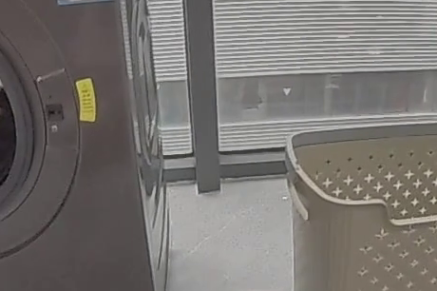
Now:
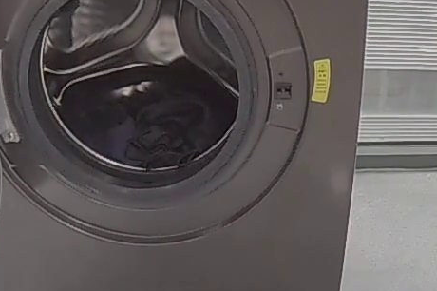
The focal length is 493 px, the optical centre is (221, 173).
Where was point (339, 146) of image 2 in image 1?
[119, 163]
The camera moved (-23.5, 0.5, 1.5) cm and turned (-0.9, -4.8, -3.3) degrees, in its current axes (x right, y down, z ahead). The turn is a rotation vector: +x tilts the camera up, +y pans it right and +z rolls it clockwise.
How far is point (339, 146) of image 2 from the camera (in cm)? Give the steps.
In image 1: (119, 163)
Lens distortion: small
Without the rotation = (119, 163) rotated by (0.9, 4.8, 3.3) degrees = (162, 151)
Parallax in x = 162 − 339 = -177 px
Pixels from centre = 162 − 221 = -59 px
Depth = (focal length × move right − pixels from centre × move ahead) ÷ parallax = (493 × (-23.5) − (-59) × 1.5) ÷ (-177) = (-11585.5 − (-88.5)) ÷ (-177) = -11497 ÷ (-177) = 65.0 cm
